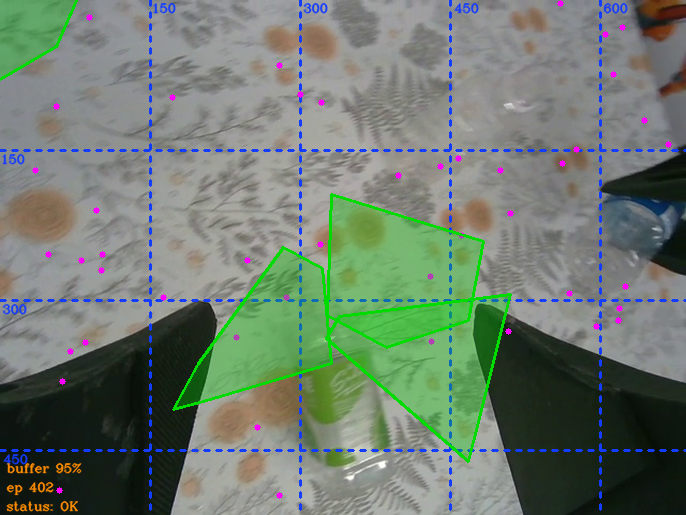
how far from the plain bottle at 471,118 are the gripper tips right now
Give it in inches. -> The fingertips are 17 in from the plain bottle at 471,118.
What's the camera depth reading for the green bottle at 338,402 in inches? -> 12 in or so.
